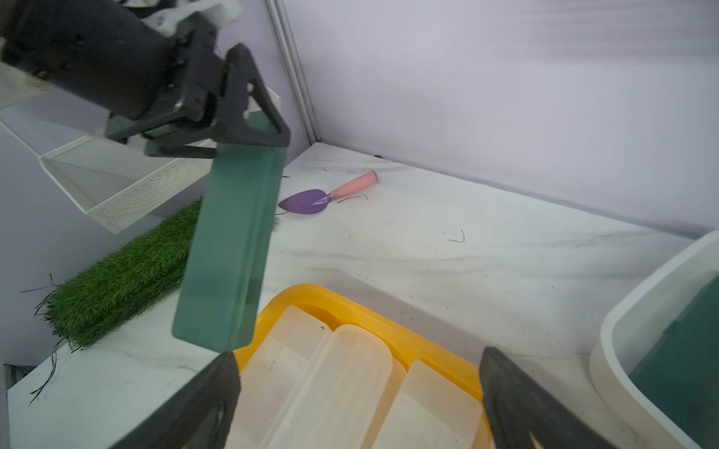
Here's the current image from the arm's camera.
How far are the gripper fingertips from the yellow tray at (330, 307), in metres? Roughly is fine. 0.22 metres
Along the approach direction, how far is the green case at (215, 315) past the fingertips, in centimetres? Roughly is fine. 8 centimetres
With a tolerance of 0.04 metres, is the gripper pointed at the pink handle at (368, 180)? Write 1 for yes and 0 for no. 0
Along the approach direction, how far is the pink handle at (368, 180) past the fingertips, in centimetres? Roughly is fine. 42 centimetres
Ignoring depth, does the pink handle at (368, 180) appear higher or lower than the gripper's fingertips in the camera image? Higher
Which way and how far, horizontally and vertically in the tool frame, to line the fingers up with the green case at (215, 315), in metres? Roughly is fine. Left by 0.11 metres, down by 0.07 metres
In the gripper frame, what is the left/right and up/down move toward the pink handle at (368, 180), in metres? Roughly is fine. Right by 0.02 metres, down by 0.07 metres
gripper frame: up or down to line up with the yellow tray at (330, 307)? Down
